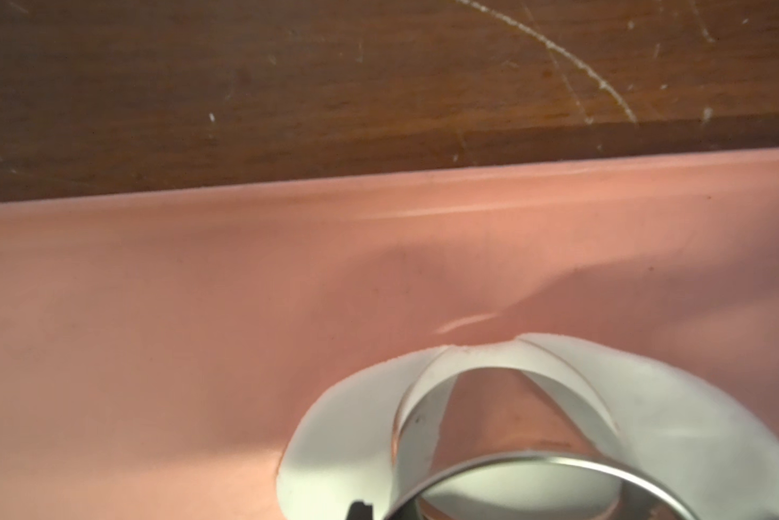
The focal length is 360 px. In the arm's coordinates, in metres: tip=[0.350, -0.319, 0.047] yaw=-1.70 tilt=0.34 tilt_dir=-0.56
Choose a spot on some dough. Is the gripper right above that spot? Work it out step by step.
Dough: pixel (336, 444)
Where the gripper would land: (351, 453)
Offset right in the image ≈ -0.004 m
Offset up in the image ≈ 0.003 m
Image right, in the arm's axes = (cos(yaw), sin(yaw)) = (cos(-1.70), sin(-1.70)) = (-0.129, -0.992)
Image up, in the arm's axes = (-sin(yaw), cos(yaw)) = (0.992, -0.129)
Move = offset right × image right + offset up × image up = -0.004 × (-0.129, -0.992) + 0.003 × (0.992, -0.129) = (0.003, 0.004) m
Goal = tip + move = (0.350, -0.319) + (0.003, 0.004) = (0.353, -0.315) m
Distance to move = √(0.003² + 0.004²) = 0.005 m
Lined up (within 0.02 m)? 0.005 < 0.02, so yes
